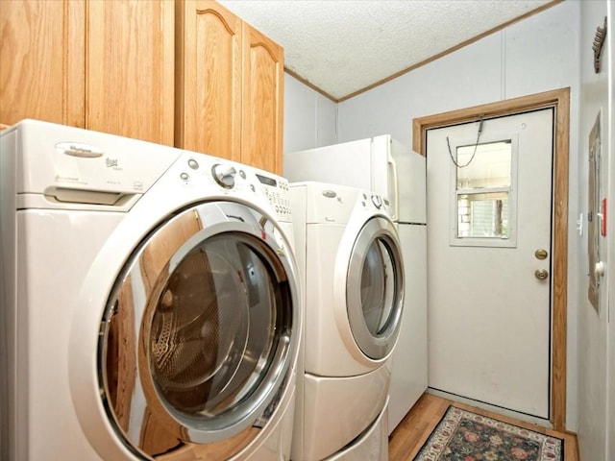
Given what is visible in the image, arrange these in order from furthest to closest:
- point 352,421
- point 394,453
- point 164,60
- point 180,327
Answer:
1. point 394,453
2. point 352,421
3. point 164,60
4. point 180,327

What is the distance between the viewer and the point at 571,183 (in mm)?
1929

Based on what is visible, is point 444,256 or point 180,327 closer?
point 180,327

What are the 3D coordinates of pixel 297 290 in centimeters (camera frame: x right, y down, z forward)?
(-3, 17, 95)

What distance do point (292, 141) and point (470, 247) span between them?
1.43 m

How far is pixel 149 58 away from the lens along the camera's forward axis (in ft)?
3.27

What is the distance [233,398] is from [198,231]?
44cm

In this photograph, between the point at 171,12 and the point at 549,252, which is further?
the point at 549,252

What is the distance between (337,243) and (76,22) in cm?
97

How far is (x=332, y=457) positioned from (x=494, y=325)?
1.51 m

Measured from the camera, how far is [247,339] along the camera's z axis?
881 millimetres

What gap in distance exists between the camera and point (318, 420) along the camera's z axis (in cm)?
115

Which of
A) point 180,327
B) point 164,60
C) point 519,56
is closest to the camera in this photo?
point 180,327

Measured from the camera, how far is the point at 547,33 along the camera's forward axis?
1.98m

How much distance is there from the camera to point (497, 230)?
219 cm

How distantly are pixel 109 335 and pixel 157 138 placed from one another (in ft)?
2.21

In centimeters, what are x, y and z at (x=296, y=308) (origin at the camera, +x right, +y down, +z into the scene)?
(-3, 22, 93)

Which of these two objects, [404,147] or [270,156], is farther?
[404,147]

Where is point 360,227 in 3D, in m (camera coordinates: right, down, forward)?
(0.20, -0.01, 1.26)

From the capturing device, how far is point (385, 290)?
1506 mm

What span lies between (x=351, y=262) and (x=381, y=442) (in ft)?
2.83

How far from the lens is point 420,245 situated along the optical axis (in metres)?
2.18

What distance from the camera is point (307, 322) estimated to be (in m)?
1.16
